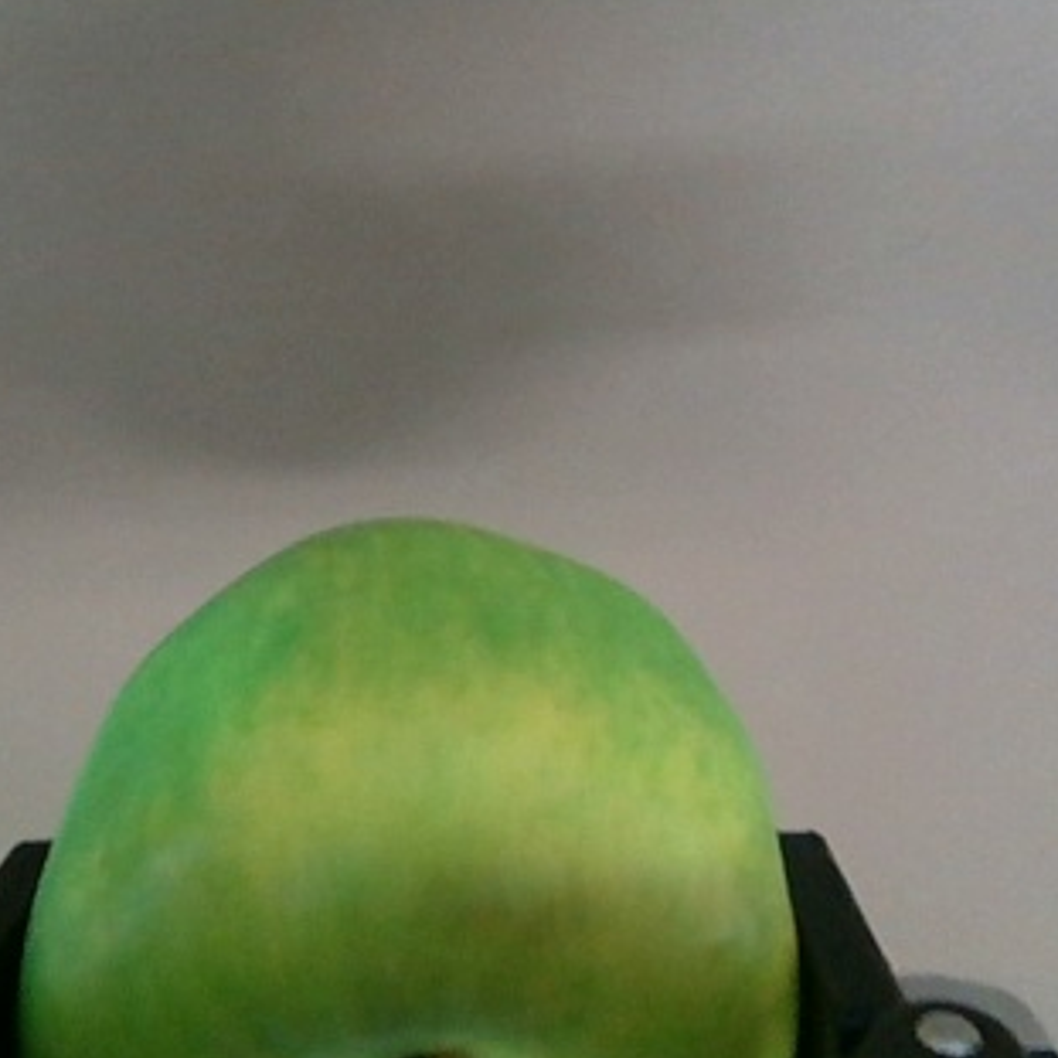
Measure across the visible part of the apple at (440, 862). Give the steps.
True size ≈ 6.7 cm
Edge pixels: (49, 862), (780, 862)
Size in the image = 780 - 49 = 731 px
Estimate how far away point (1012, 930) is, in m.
0.44
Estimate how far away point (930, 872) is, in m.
0.42
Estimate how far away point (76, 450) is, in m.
0.33
